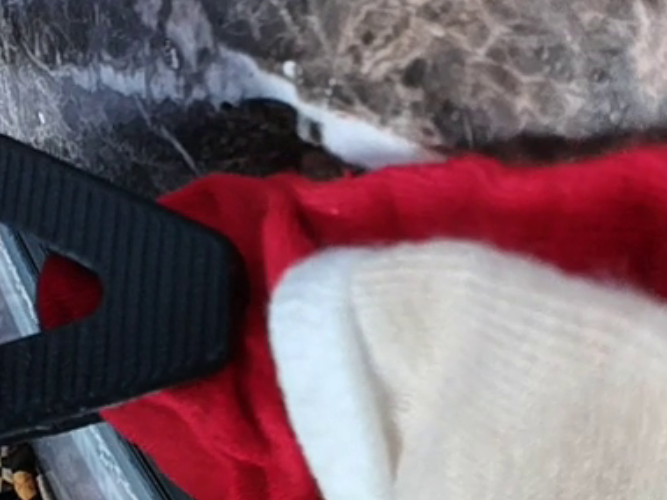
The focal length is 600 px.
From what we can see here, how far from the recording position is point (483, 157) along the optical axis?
53mm

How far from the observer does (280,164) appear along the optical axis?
7.7cm

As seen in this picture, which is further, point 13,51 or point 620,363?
point 13,51

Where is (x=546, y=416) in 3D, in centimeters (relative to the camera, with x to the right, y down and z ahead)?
(1.9, 1.4, 4.9)

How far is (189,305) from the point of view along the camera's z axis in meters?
0.064

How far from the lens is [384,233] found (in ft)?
0.200

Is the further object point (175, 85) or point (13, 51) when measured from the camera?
point (13, 51)

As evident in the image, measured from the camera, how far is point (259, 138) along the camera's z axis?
0.260ft

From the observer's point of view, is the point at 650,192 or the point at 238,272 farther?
the point at 238,272

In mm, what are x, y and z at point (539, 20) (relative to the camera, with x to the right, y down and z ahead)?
(17, -18, 44)

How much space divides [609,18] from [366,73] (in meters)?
0.027

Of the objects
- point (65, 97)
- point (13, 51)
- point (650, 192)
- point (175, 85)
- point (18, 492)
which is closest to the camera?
point (650, 192)

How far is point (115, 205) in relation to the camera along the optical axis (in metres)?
0.064

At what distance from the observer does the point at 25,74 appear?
0.170 meters

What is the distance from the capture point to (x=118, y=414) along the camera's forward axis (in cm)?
7.7

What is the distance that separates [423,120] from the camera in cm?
5.7

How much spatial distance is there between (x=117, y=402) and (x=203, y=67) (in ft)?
0.165

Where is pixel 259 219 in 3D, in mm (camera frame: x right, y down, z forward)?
(-9, -4, 75)

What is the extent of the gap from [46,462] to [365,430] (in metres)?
0.448

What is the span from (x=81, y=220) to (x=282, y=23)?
3.3cm

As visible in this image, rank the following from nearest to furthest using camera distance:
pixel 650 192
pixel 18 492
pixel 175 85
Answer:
pixel 650 192 < pixel 175 85 < pixel 18 492

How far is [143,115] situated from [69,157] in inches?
2.29
